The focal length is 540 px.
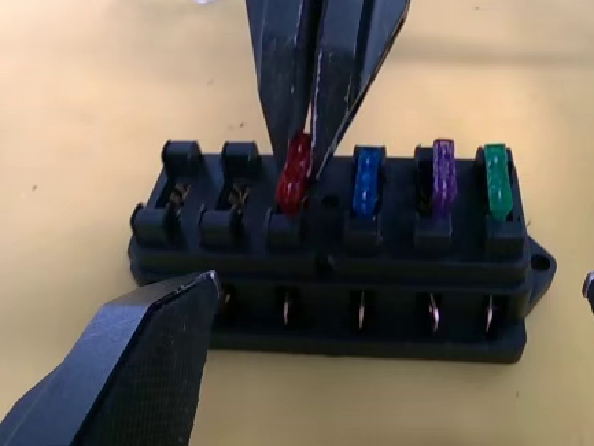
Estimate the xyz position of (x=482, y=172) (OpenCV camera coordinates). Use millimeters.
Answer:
(48, -13, 137)

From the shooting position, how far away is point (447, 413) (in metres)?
0.12

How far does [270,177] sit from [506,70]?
120mm

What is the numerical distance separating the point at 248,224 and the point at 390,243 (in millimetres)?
35

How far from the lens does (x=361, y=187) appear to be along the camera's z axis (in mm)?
129

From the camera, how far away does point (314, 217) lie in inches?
5.21

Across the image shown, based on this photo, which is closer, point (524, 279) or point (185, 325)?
point (185, 325)

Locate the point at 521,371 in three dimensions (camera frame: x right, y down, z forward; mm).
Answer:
(57, 38, 131)

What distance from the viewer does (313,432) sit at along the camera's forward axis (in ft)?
0.41

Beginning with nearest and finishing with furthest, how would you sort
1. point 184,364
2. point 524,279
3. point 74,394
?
point 74,394 → point 184,364 → point 524,279

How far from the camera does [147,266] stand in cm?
13.7

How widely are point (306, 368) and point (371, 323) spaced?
21 millimetres

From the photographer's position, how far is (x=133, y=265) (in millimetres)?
139

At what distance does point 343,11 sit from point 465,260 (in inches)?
2.36

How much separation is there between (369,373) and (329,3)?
3.44 inches

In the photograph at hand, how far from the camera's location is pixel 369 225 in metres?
0.12

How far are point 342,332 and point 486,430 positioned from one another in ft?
0.14

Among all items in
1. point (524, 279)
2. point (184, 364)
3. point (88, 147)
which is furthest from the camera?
point (88, 147)

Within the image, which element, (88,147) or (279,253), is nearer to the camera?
(279,253)

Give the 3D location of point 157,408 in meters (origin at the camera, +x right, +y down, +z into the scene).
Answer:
(-0.019, 0.026, 0.075)

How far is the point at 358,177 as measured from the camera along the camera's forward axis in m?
0.13

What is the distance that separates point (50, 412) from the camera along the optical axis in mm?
62

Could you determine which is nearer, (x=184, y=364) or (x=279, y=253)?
(x=184, y=364)
